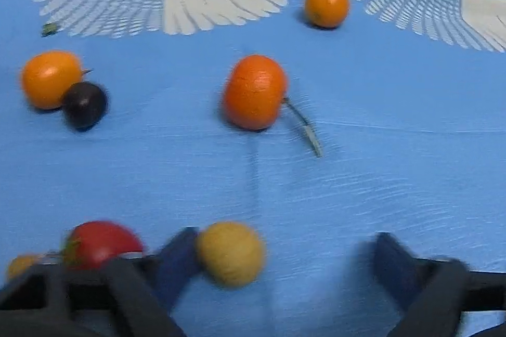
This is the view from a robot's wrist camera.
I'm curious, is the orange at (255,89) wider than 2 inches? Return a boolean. false
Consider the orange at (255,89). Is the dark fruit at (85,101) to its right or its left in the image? left
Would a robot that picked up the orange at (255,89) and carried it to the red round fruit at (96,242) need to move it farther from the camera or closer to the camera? closer
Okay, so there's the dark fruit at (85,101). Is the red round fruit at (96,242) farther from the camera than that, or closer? closer
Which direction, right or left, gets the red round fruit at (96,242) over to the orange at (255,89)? right
